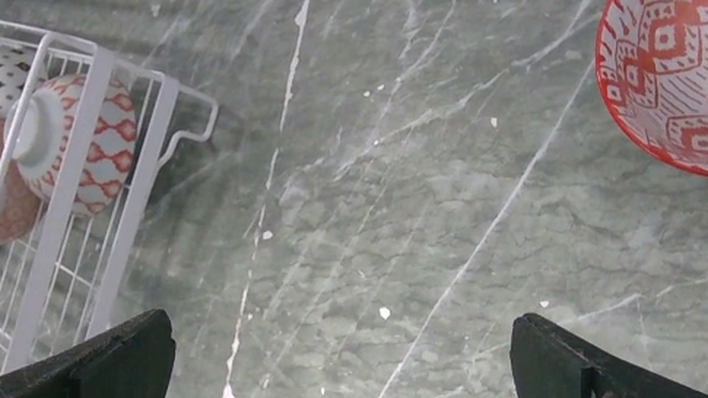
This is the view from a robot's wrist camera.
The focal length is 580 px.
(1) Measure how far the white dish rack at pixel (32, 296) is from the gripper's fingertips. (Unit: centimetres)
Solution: 32.1 centimetres
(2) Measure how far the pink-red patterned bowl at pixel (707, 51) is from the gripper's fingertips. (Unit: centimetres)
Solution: 23.0 centimetres
